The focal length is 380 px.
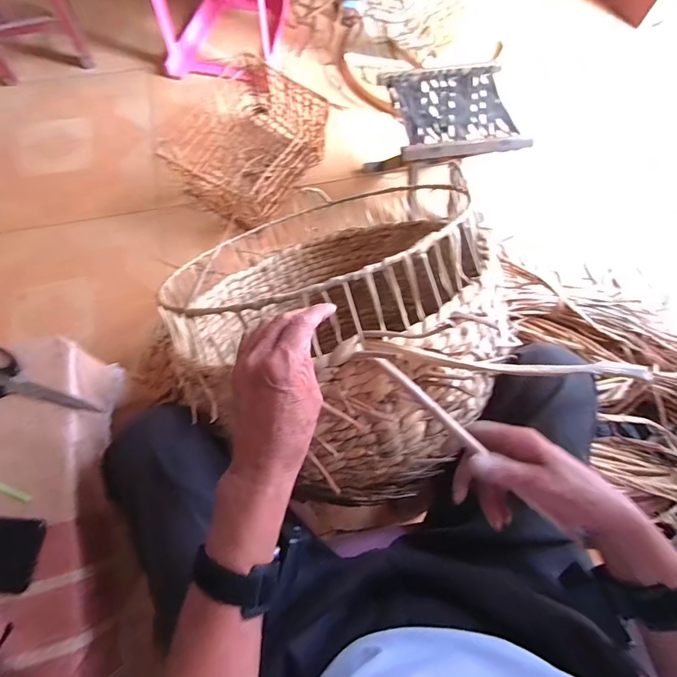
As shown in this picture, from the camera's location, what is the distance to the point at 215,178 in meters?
1.16

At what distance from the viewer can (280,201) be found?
1074 mm

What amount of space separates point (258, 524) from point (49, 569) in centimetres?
33.6

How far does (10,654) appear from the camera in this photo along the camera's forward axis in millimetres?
415

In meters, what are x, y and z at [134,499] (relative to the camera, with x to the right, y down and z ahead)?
(-0.230, 0.181, 0.433)

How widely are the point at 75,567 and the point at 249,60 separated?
3.940 feet

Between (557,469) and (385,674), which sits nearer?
(385,674)

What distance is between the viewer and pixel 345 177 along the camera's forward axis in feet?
4.01

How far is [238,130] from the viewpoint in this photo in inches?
46.62

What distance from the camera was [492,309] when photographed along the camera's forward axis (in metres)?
0.51

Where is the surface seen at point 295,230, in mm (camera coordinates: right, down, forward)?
(-93, -235, 839)

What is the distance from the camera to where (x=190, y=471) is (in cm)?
44.9

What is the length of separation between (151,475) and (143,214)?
85.6 cm

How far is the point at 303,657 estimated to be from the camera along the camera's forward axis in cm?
37.3

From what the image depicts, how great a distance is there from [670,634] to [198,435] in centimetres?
50.0

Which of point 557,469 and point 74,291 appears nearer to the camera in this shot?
point 557,469

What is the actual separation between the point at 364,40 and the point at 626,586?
1661 millimetres

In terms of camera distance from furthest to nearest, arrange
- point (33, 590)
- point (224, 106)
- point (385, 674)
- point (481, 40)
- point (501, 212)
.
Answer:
point (501, 212)
point (481, 40)
point (224, 106)
point (33, 590)
point (385, 674)

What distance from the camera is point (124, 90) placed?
1212 mm

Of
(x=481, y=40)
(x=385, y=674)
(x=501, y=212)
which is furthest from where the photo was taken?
(x=501, y=212)

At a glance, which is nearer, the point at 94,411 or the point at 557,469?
the point at 557,469

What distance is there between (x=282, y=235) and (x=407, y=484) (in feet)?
1.85

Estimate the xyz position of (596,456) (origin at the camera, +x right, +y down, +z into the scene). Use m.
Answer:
(0.604, 0.276, 0.900)
